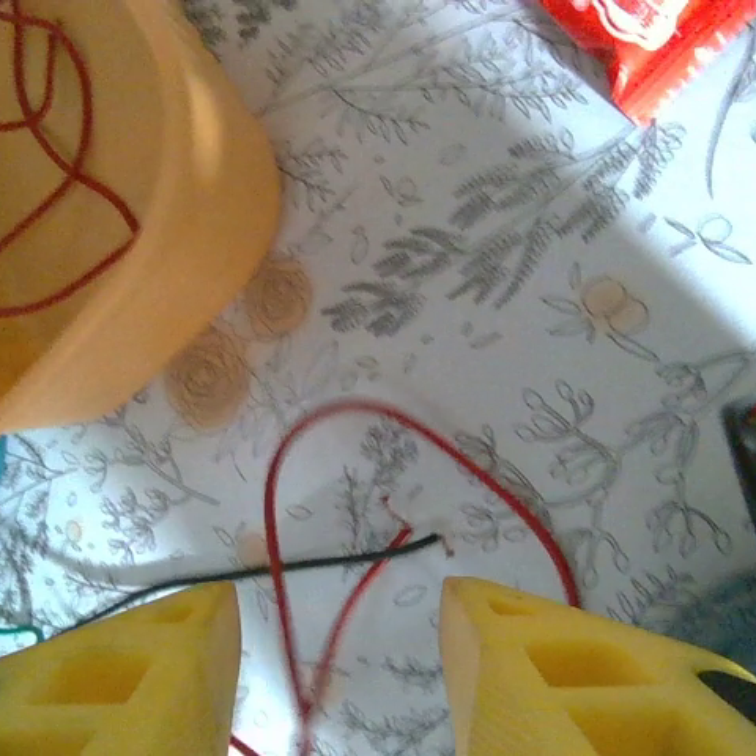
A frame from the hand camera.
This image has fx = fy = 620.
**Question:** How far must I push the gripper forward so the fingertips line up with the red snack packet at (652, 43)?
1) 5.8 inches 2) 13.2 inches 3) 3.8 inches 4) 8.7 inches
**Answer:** 3

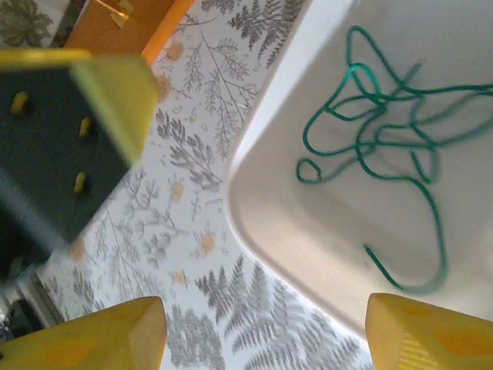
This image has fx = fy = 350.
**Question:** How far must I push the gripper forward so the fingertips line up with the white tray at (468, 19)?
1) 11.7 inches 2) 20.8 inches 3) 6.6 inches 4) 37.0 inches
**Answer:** 3

